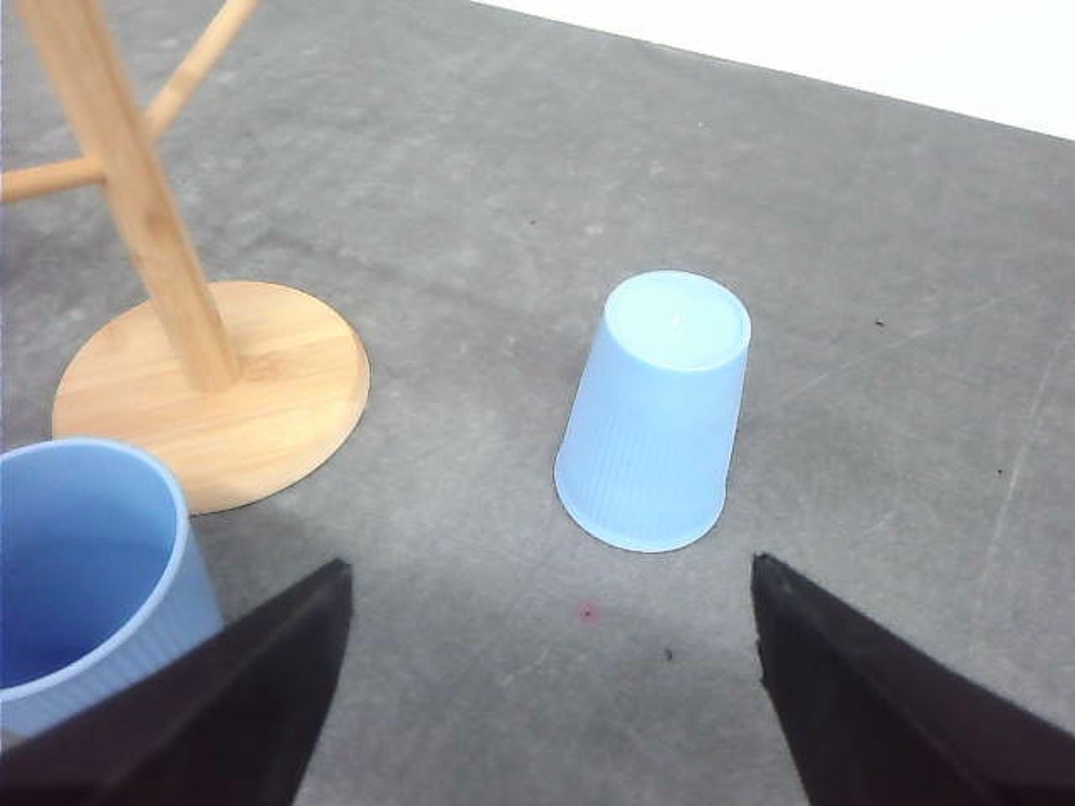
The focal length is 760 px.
distance camera to the upside-down cup @ (655,422) = 0.294 m
object width the upside-down cup @ (655,422) = 0.068 m
the upside-down cup @ (655,422) estimated length = 0.126 m
distance from camera to the upright cup @ (84,573) = 0.272 m
